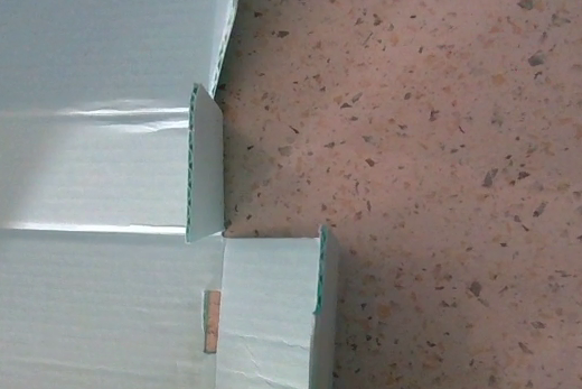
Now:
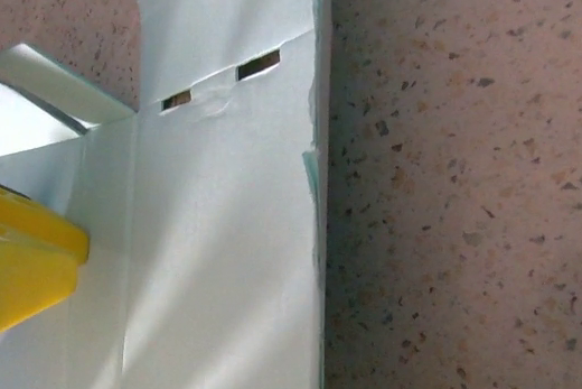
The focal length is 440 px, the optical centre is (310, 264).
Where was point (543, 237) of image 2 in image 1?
[333, 142]
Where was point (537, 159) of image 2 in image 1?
[323, 88]
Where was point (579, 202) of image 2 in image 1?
[353, 115]
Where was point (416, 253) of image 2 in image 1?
[245, 168]
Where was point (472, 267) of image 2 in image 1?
[287, 172]
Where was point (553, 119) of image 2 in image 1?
[331, 59]
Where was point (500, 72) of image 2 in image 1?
[292, 26]
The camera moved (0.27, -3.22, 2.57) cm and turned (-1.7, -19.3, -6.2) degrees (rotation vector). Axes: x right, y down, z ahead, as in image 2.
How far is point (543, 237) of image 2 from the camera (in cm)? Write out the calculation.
Match in image 1: (333, 142)
Lens distortion: small
Corrected for the turn = (333, 142) rotated by (1.7, 19.3, 6.2) degrees = (507, 129)
Shift in y = 129 - 237 = -108 px
Pixels from centre = 129 - 264 = -135 px
Depth = (focal length * move down - pixels from centre * move ahead) / shift = (440 * (-3.22) - (-135) * 2.57) / (-108) = (-1416.8 - (-346.95)) / (-108) = -1069.85 / (-108) = 9.9 cm
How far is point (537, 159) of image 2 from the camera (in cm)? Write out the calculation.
Match in image 1: (323, 88)
Lens distortion: small
Corrected for the turn = (323, 88) rotated by (1.7, 19.3, 6.2) degrees = (502, 69)
Shift in y = 69 - 159 = -90 px
Pixels from centre = 69 - 264 = -195 px
Depth = (focal length * move down - pixels from centre * move ahead) / shift = (440 * (-3.22) - (-195) * 2.57) / (-90) = (-1416.8 - (-501.15)) / (-90) = -915.65 / (-90) = 10.2 cm
